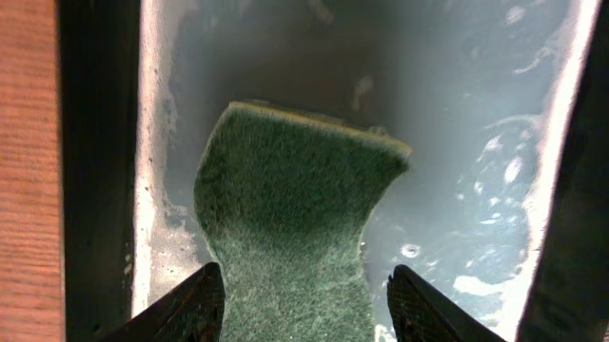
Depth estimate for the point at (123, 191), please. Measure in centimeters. approximately 11.9 cm
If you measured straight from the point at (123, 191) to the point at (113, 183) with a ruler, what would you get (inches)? approximately 0.3 in
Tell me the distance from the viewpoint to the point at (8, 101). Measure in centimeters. approximately 12.1 cm
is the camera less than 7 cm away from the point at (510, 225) no
